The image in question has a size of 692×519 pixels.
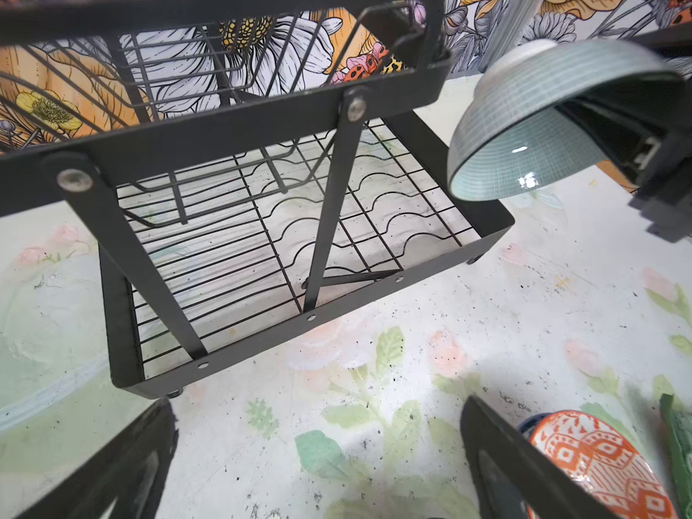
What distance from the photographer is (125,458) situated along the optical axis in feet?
0.218

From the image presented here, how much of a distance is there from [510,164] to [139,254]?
24.0 cm

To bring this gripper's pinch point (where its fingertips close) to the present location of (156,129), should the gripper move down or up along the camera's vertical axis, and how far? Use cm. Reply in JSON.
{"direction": "up", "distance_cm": 8.5}

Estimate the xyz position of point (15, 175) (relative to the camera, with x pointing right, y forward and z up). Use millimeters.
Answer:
(-91, 71, 21)

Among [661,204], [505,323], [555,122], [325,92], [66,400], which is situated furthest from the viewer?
[505,323]

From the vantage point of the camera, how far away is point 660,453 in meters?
0.321

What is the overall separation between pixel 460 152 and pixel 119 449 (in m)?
0.190

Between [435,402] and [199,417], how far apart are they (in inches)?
8.84

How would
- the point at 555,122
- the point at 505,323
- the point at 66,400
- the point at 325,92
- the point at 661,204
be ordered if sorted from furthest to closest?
the point at 505,323, the point at 66,400, the point at 555,122, the point at 661,204, the point at 325,92

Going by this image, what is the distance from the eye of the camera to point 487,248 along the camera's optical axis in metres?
0.361

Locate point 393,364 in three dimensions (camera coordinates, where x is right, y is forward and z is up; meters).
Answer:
(0.047, 0.313, -0.102)

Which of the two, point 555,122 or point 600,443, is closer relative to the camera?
point 555,122

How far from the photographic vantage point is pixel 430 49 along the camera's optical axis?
0.113 meters

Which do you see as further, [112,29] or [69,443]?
[69,443]

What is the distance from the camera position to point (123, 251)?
0.106 m

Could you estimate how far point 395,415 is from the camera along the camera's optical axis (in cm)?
28.9

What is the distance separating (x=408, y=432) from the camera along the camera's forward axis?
28.4 centimetres

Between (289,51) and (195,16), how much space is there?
468 millimetres

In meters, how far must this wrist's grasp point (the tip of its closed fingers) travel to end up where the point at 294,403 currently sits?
0.202

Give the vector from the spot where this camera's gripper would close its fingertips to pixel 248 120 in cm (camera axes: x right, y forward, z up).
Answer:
(-2.4, 0.1, 9.3)

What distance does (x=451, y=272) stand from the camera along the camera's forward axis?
1.258ft

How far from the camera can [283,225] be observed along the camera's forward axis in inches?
14.03

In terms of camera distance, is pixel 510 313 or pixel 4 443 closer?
pixel 4 443

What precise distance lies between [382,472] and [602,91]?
0.298 metres

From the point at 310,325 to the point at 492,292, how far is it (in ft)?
0.769

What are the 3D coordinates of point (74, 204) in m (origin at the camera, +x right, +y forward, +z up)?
(-0.085, 0.083, 0.016)

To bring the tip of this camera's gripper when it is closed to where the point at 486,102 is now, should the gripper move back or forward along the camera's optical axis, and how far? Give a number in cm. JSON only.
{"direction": "forward", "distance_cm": 6.9}
